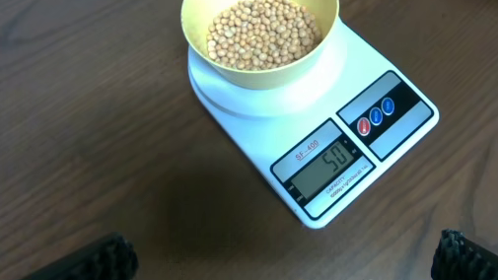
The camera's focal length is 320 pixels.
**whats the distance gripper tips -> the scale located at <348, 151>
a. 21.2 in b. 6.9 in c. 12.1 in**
b.

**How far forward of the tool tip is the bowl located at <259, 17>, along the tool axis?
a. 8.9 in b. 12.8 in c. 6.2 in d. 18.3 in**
a.

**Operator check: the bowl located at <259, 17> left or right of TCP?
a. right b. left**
b.

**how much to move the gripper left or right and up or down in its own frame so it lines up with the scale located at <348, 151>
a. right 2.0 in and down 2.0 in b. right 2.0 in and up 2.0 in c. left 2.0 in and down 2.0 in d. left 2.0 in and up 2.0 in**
a.

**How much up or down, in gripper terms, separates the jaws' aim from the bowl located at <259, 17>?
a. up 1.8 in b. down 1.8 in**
a.

